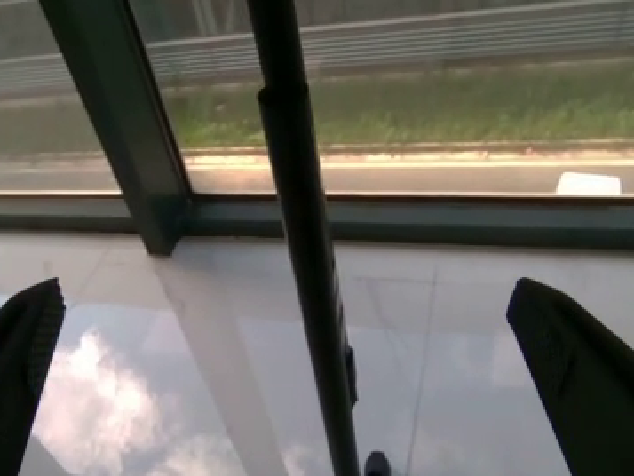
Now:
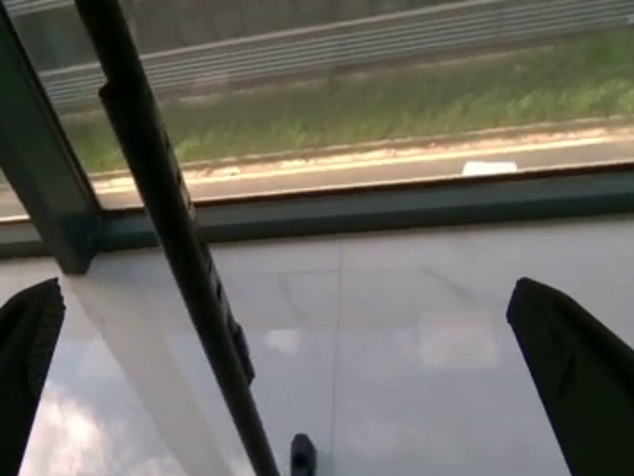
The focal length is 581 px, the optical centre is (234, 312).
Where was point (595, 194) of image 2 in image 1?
out of view
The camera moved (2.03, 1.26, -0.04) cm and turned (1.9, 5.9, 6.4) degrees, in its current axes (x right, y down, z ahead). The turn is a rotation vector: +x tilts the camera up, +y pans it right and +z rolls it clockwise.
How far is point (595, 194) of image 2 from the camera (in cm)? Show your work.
In image 1: out of view, so can't triangulate
Estimated depth: about 99.7 cm
